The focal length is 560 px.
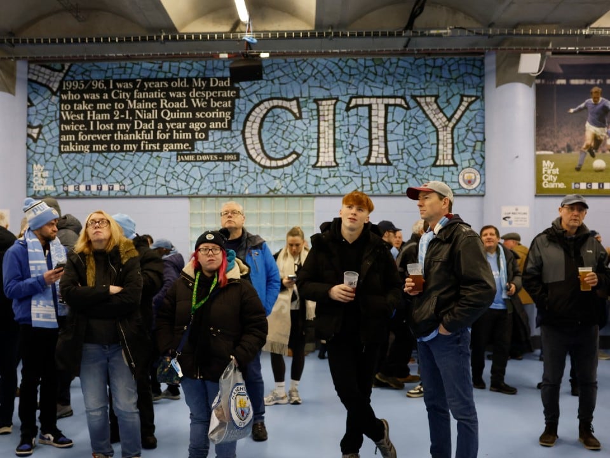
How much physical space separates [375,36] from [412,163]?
1.95 meters

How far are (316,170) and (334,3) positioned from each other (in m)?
2.40

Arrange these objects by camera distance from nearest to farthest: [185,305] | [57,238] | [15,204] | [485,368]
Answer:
[185,305]
[57,238]
[485,368]
[15,204]

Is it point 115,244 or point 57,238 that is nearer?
point 115,244

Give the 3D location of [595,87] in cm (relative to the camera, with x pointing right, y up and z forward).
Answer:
(421, 206, 837)

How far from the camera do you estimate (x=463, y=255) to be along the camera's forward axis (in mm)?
2912

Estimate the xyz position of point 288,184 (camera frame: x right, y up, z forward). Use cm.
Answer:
(-26, 66, 835)

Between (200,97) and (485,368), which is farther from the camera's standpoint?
(200,97)

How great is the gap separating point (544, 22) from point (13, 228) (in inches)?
313

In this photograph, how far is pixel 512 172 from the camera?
315 inches

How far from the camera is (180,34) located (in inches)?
297

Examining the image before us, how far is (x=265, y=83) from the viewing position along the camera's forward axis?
8.40 m

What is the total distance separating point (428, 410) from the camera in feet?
10.5

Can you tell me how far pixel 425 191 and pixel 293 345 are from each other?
8.03 feet

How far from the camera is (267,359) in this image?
24.1 ft

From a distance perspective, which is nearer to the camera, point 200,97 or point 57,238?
point 57,238

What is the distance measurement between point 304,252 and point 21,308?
8.81ft

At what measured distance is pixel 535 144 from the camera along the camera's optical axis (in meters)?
8.27

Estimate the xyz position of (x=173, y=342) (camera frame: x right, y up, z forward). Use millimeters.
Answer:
(-718, -620, 3016)

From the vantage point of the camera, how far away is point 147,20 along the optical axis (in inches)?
289

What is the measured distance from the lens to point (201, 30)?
26.8ft

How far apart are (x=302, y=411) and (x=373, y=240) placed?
2.11 m

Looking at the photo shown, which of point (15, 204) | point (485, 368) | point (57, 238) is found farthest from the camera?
point (15, 204)
